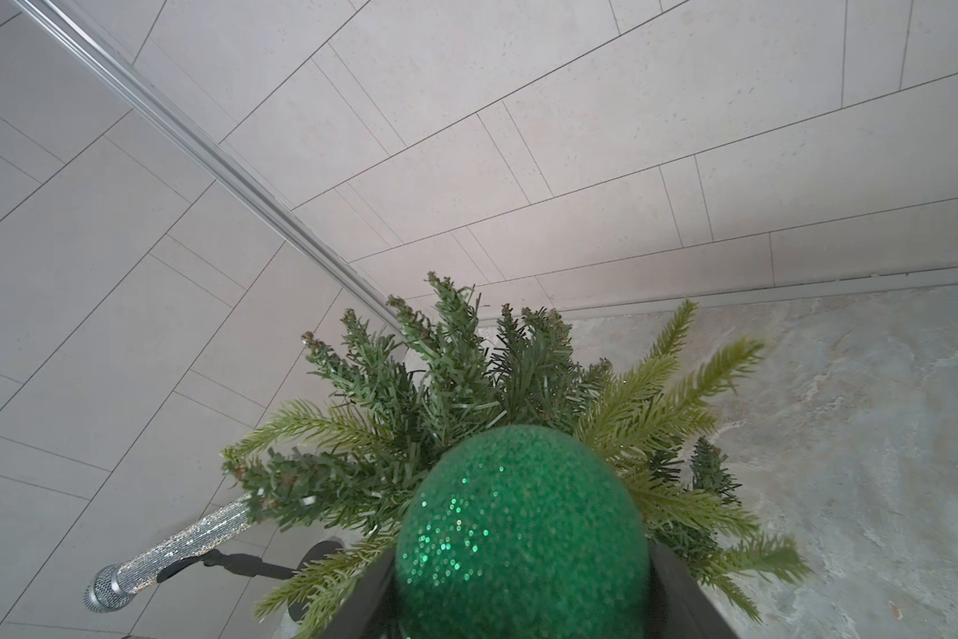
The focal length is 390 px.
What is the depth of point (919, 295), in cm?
40.9
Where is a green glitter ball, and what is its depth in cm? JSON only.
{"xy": [520, 556], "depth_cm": 7.0}
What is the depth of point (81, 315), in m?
0.539
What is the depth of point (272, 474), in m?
0.129
